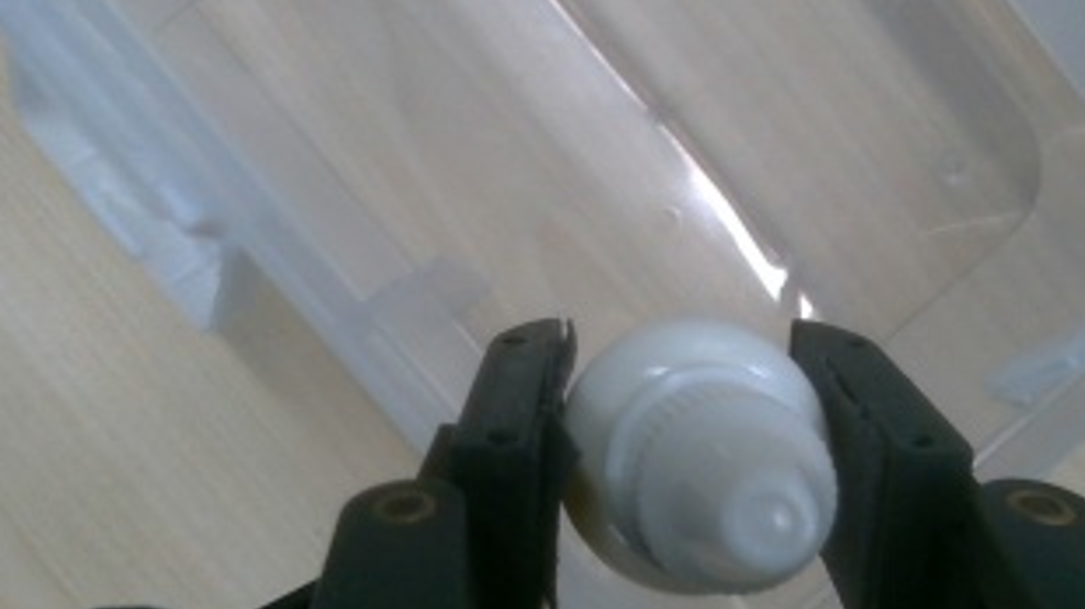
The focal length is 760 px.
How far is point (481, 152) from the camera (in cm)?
23.0
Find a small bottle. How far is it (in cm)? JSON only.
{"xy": [705, 491], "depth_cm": 7.1}
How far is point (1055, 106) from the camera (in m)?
0.237
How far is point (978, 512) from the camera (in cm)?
6.9
